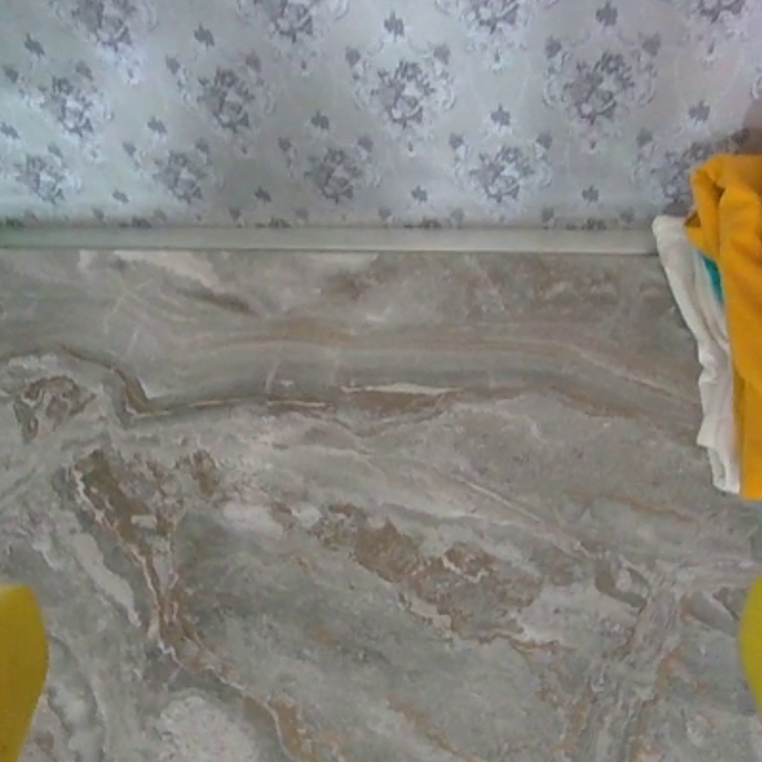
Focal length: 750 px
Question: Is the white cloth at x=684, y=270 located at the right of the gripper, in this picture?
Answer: Yes

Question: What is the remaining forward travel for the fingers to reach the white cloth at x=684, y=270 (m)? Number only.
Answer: 0.356

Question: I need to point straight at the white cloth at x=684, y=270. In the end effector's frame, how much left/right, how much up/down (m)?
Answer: 0.183 right, 0.086 down

